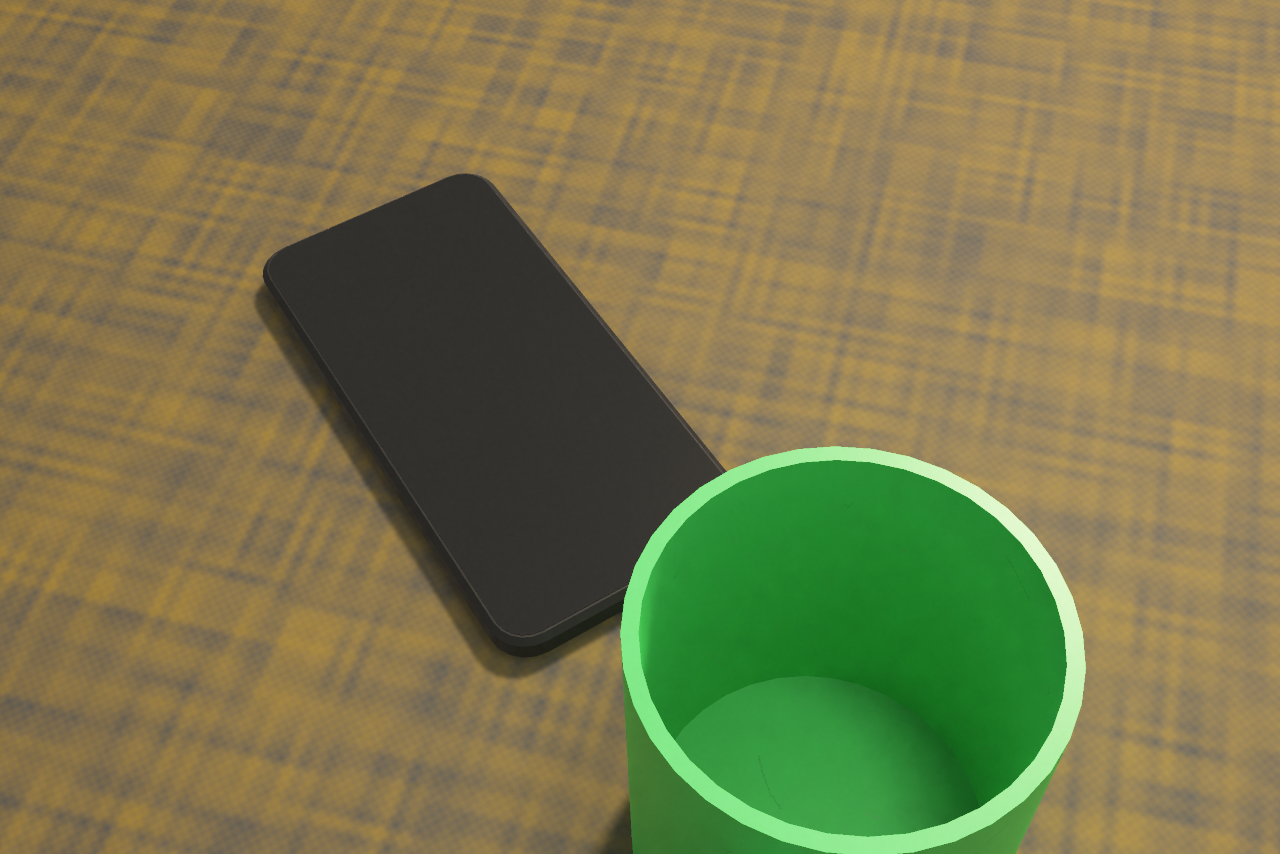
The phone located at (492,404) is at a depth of 383 millimeters.
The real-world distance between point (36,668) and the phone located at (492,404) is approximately 122 millimeters.
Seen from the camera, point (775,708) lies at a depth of 336 millimeters.
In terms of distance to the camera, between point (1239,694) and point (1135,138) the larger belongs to point (1135,138).
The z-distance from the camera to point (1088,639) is 350 millimeters.
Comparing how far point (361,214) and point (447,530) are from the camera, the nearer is point (447,530).
